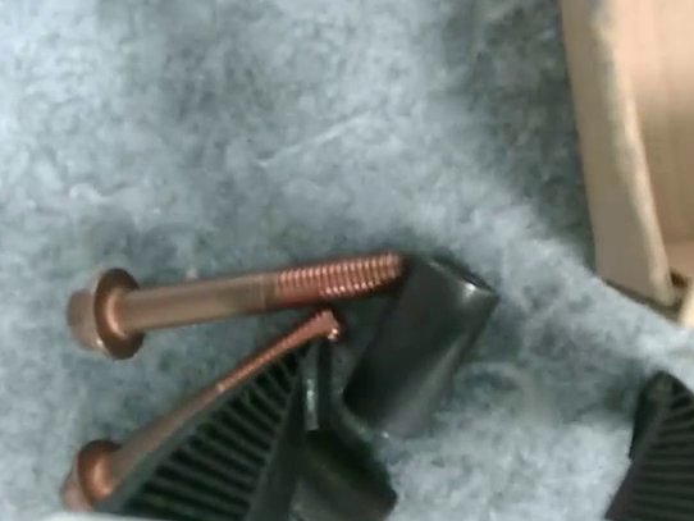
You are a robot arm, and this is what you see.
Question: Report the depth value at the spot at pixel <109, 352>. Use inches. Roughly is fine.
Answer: 5 inches

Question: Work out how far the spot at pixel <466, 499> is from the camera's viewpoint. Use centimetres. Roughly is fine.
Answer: 13 centimetres

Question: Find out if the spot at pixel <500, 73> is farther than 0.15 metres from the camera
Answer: No

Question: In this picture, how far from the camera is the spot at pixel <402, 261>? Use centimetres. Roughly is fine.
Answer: 13 centimetres

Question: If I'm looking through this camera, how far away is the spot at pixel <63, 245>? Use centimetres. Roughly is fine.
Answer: 15 centimetres

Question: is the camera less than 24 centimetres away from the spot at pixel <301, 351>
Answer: Yes

